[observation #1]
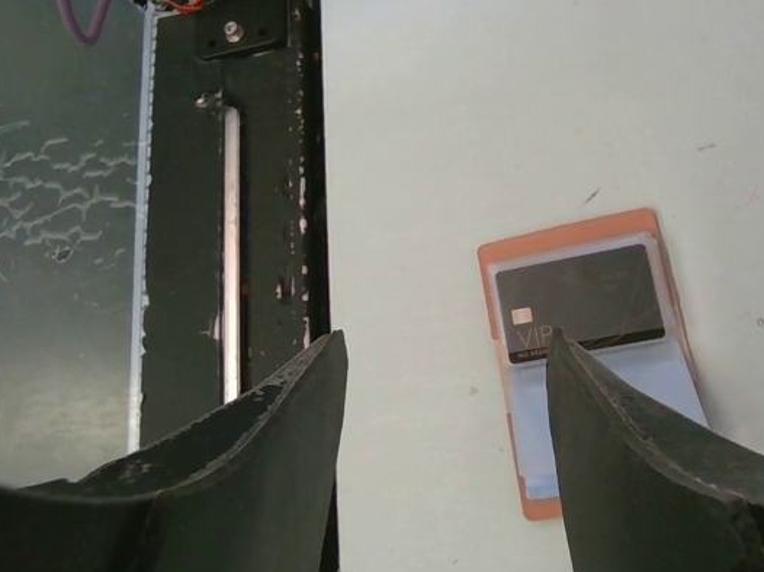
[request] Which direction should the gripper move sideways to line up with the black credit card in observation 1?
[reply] right
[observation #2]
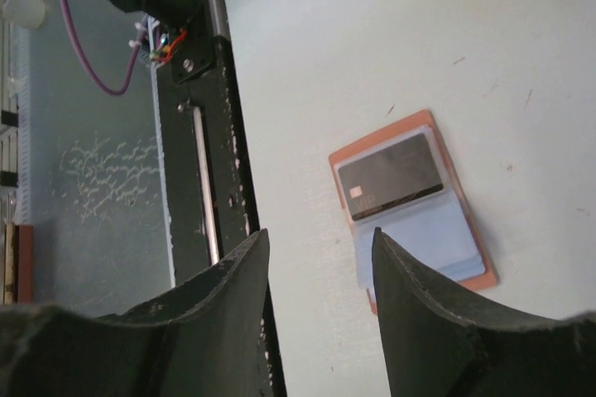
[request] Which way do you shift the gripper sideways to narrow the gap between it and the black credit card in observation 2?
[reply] right
